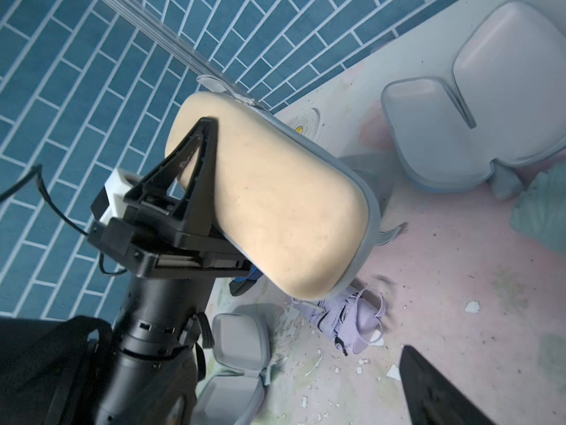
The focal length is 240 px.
(1) Report the depth value at the beige zippered umbrella sleeve at x=280, y=206.
Solution: Approximately 0.132 meters.
(2) In the actual world, the spot at pixel x=49, y=22 is how far from the open blue sleeve at x=500, y=110?
Solution: Approximately 0.788 meters.
(3) What's the depth to the open blue sleeve at x=500, y=110?
Solution: Approximately 0.249 meters.
